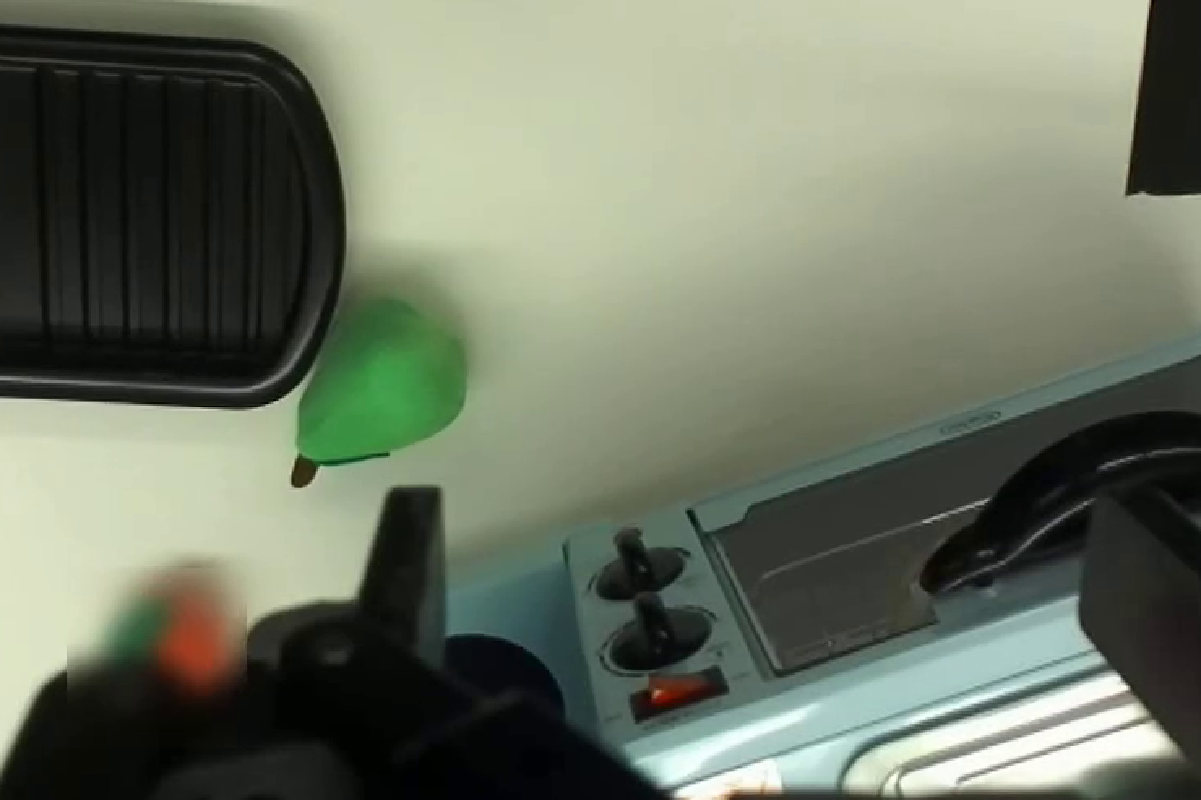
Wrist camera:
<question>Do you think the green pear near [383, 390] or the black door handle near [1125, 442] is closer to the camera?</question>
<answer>The black door handle is nearer the lens.</answer>
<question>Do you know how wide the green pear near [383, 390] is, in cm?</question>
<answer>Maybe 6.1 centimeters.</answer>
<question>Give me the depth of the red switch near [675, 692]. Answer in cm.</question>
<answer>I'd say 38.0 centimeters.</answer>
